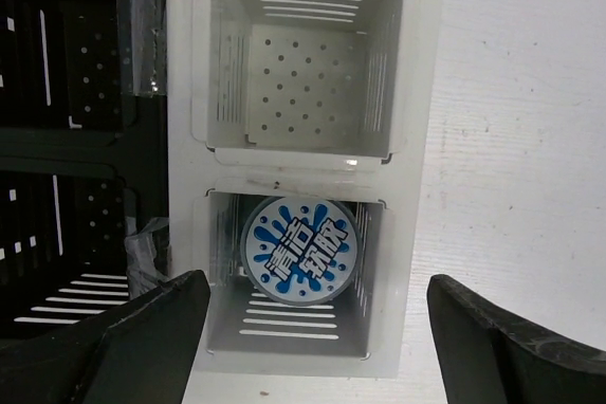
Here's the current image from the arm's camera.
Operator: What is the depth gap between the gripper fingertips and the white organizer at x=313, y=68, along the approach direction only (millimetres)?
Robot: about 173 millimeters
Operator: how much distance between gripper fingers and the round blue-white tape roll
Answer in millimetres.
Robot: about 69 millimeters
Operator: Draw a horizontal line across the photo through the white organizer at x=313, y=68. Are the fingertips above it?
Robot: no
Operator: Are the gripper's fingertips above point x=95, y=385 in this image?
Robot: yes
